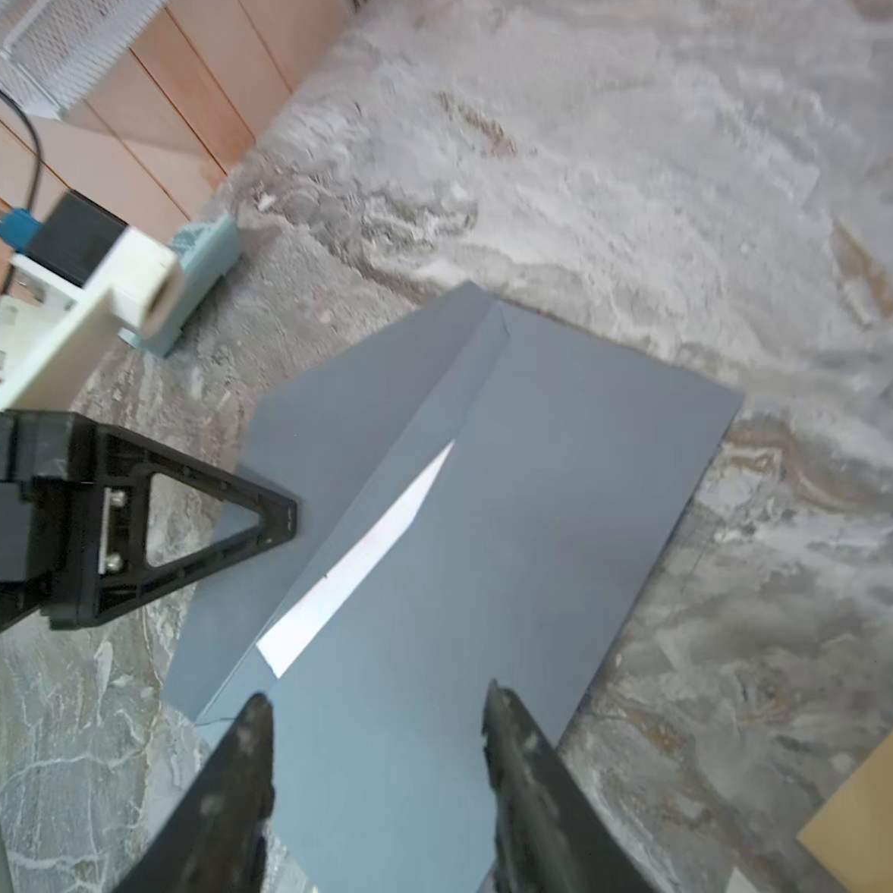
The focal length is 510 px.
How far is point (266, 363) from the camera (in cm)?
36.1
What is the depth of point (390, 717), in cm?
20.5
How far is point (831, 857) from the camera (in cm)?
13.6
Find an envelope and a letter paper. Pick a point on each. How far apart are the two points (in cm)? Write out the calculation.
Envelope: at (514, 535), depth ≈ 21.7 cm
Letter paper: at (356, 569), depth ≈ 24.3 cm
Gap in the image plane ≈ 7.2 cm
Depth gap = 24.3 - 21.7 = 2.6 cm
Total distance = √(gap in the image plane² + depth gap²) = √(7.2² + 2.6²) = 7.7 cm
